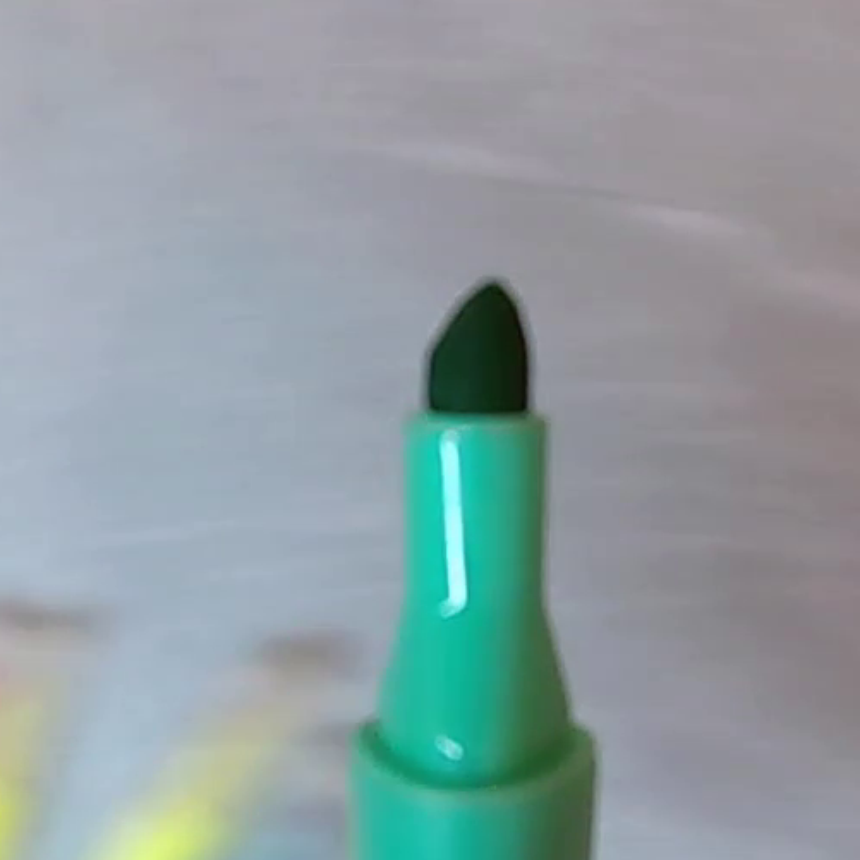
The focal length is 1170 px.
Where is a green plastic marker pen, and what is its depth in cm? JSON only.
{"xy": [469, 763], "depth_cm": 6.1}
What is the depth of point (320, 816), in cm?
22.1
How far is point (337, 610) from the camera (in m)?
0.233
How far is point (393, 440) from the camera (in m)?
0.242
